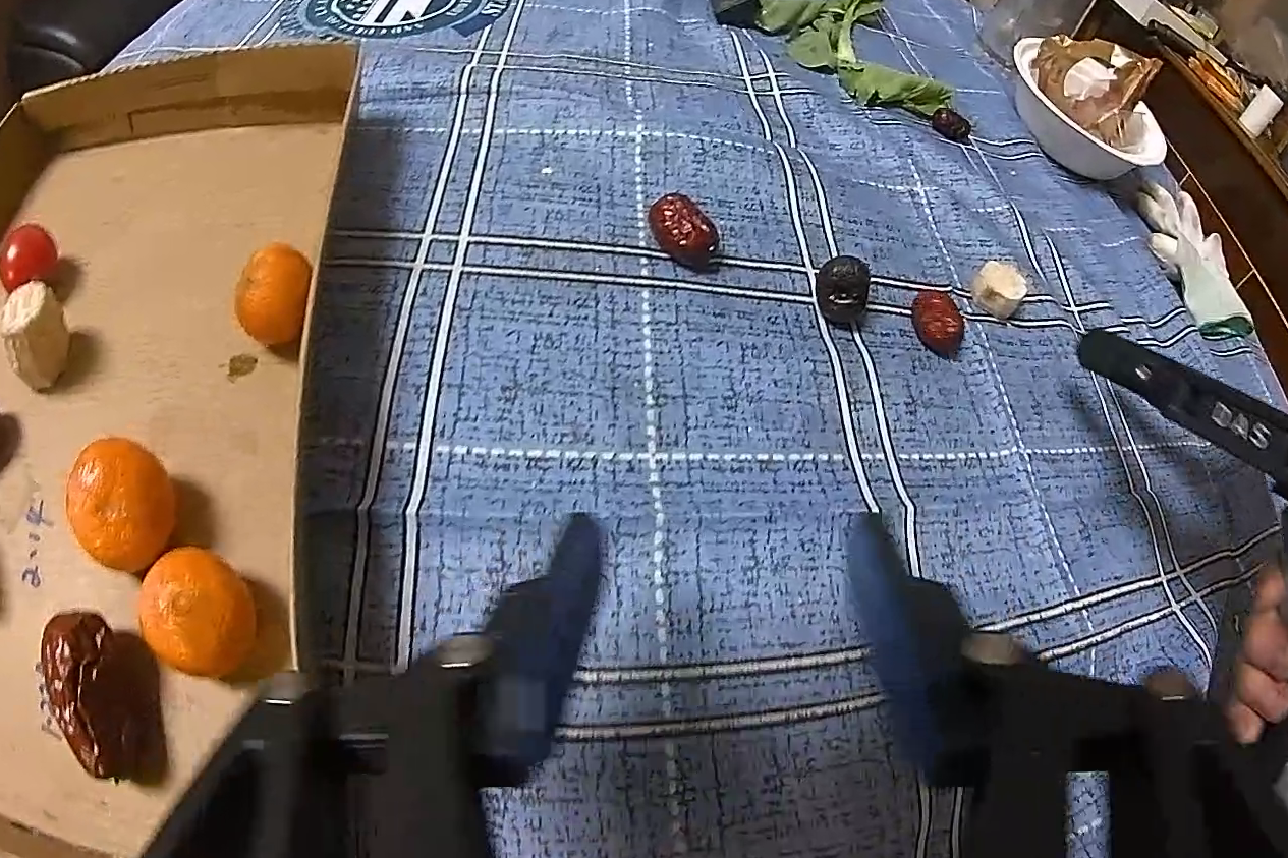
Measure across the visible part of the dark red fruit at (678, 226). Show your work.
Physical size ≈ 3.2 cm
Edges: (654, 202), (711, 259)
Size in pixels = √((711 − 654)² + (259 − 202)²) = 81 px
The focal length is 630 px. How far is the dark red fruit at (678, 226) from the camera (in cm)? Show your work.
Depth = focal length × physical size / size in pixels = 630 × 3.2 / 81 = 24.9 cm
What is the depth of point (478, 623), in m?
0.15
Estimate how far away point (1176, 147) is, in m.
0.75
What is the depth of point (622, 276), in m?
0.23
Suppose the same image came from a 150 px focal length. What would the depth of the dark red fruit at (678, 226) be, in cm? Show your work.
Depth = focal length × physical size / size in pixels = 150 × 3.2 / 81 = 5.9 cm
